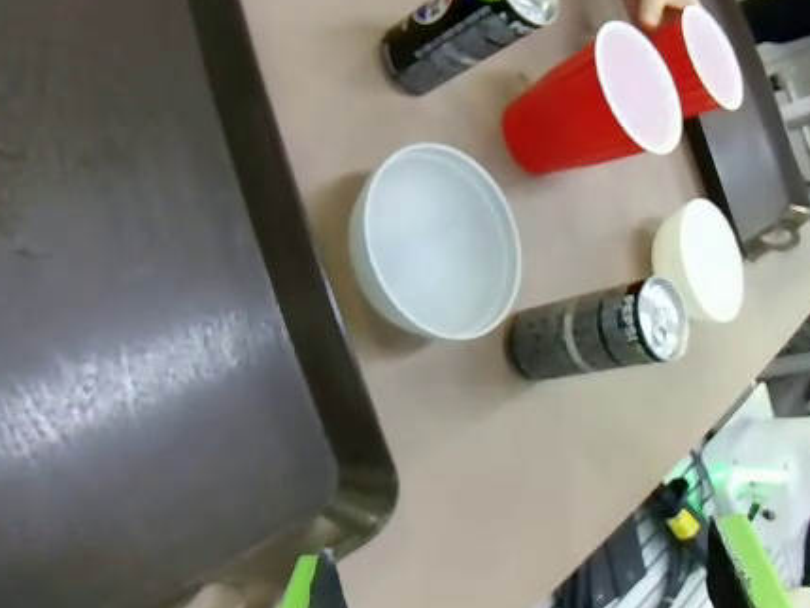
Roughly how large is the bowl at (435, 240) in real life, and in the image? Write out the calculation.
Physical span ≈ 11.8 cm
Edge pixels: (435, 144), (435, 337)
Apparent span = 337 − 144 = 193 px
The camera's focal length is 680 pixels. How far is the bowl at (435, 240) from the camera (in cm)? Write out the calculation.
Depth = focal length × physical span ÷ apparent span = 680 × 11.8 ÷ 193 = 41.6 cm
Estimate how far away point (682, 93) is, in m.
0.586
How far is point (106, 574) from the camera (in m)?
0.266
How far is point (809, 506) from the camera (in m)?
0.897
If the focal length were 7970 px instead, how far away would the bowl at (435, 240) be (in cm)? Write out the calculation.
Depth = focal length × physical span ÷ apparent span = 7970 × 11.8 ÷ 193 = 487.3 cm
